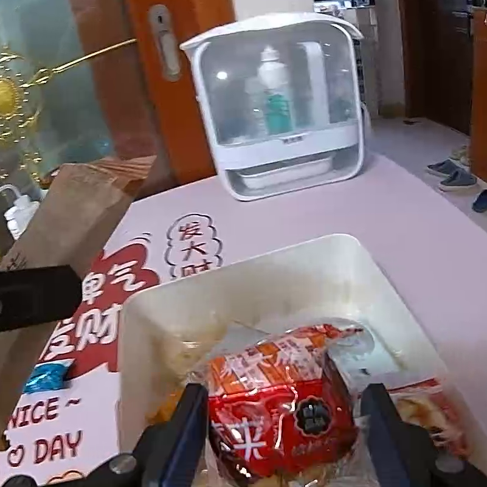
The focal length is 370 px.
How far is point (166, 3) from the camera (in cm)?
50.0
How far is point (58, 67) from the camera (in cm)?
52.7
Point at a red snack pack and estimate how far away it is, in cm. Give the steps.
Pixel: (281, 407)
Edges: (210, 423), (347, 389)
Size in pixels = sqrt((347 - 210)^2 + (423 - 389)^2) = 141 px
Physical size: about 4.0 cm
Depth = focal length * physical size / size in pixels = 370 * 4.0 / 141 = 10.5 cm
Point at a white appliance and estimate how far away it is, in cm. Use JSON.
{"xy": [275, 77], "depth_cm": 52.2}
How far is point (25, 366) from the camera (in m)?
0.113
